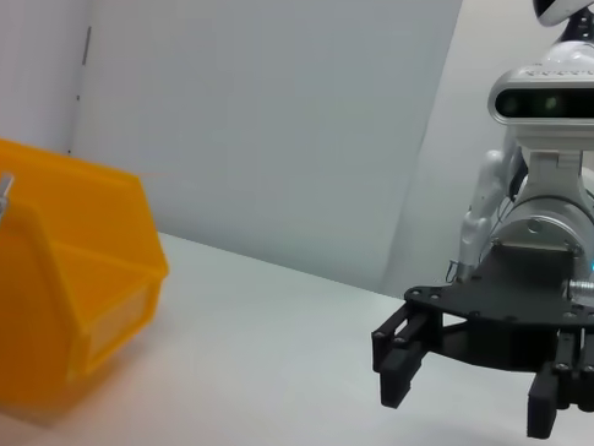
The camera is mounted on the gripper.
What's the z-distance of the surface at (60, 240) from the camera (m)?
0.519 metres.
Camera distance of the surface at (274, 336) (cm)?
61.9 centimetres.
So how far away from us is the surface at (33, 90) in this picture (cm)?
78.6 centimetres.
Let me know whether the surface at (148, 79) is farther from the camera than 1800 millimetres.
No.
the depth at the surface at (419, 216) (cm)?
267.2 centimetres.
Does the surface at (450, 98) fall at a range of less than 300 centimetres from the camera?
Yes.
